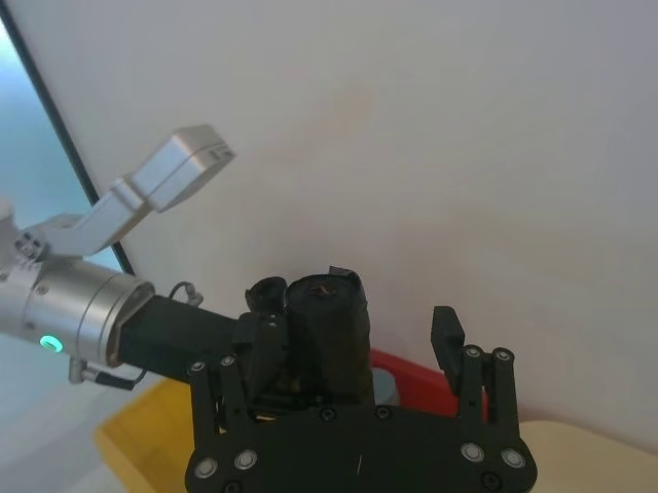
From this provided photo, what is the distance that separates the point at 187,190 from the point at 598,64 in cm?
22.8

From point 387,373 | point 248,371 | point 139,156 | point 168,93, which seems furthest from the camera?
point 139,156

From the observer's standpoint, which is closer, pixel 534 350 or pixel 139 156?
pixel 534 350

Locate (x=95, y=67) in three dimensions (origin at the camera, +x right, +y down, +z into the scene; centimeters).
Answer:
(-35.3, -26.8, 59.9)

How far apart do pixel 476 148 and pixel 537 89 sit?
5.3cm

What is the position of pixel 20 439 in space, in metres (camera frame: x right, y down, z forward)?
(-0.442, 0.275, 0.570)

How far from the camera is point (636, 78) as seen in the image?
0.679 ft

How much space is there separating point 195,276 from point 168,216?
4.65 inches

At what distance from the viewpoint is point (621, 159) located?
226 mm

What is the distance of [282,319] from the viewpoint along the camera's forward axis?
9.34 inches

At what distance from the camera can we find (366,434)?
0.107 m

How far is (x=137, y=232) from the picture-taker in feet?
2.660

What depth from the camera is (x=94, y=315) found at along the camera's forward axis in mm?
231

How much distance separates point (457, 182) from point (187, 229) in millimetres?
474

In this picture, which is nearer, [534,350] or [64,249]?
[64,249]

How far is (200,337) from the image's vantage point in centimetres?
24.4

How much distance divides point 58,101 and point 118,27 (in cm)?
35.1

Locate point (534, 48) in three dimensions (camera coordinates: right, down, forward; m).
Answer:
(0.117, -0.114, 0.231)

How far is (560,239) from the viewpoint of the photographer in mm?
269

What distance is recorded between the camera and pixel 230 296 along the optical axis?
0.654 meters

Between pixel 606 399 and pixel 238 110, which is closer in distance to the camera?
pixel 606 399

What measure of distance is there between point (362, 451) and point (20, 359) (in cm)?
84.6

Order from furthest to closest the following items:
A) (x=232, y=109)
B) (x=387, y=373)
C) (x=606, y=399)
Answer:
(x=232, y=109), (x=387, y=373), (x=606, y=399)
